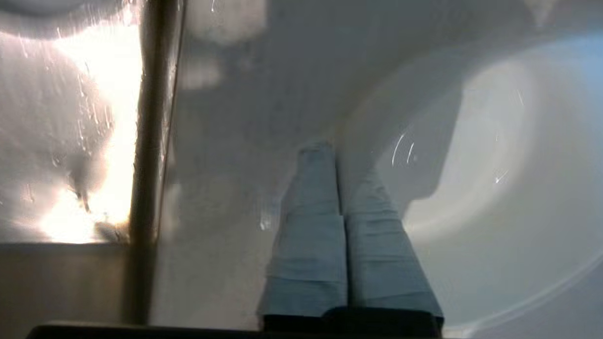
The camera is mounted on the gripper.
The distance between the lens and pixel (316,73) is 138 millimeters.
From the viewpoint of this photo, pixel (314,18) is 128 millimeters away.
Relative to the camera, pixel (361,24) sits at a depth of 132 millimeters.
Seen from the camera, pixel (294,82) lies at a depth of 138 millimeters.
The camera is separated from pixel (266,104) by 144 millimeters.
The camera sees pixel (337,50) at a depth of 134 millimeters.
